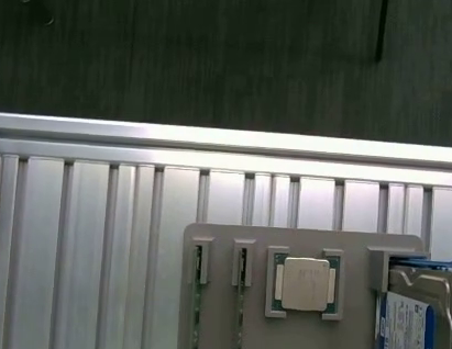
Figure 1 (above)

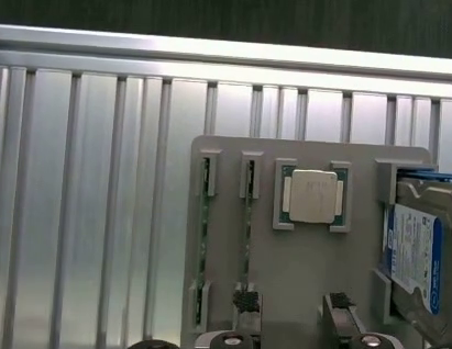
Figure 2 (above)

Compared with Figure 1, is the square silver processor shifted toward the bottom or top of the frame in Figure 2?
top
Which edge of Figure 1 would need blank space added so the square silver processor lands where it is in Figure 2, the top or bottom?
bottom
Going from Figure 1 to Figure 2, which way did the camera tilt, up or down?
down
